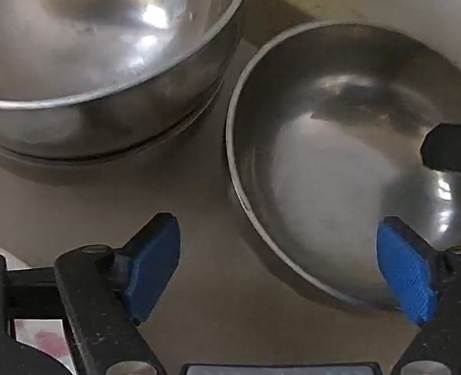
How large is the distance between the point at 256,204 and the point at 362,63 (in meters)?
0.06

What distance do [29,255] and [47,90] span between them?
57mm

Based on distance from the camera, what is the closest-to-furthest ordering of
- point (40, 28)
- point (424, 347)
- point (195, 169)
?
point (424, 347)
point (40, 28)
point (195, 169)

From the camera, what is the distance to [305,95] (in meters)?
0.16

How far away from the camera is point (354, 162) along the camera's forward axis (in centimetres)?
16.5

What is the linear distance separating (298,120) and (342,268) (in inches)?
2.03

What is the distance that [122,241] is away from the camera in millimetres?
171

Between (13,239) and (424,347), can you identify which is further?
(13,239)

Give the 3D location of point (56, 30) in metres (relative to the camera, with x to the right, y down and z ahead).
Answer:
(-0.060, -0.051, 0.154)

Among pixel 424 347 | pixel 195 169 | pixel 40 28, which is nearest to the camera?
pixel 424 347

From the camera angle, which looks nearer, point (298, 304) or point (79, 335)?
point (79, 335)

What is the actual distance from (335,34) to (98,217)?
0.338 ft

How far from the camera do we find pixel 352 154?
0.542 feet

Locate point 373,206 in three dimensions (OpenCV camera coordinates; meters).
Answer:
(0.048, 0.007, 0.161)

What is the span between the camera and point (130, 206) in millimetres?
176

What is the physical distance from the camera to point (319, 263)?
156mm

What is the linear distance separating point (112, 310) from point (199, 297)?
0.288ft

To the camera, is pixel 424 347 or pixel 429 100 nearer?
pixel 424 347

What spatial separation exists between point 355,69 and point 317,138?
0.03m

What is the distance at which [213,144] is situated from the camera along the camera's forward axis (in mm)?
190

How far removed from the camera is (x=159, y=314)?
163 mm

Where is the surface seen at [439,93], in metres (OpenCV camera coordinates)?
(0.072, -0.031, 0.158)

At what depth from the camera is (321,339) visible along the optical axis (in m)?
0.17
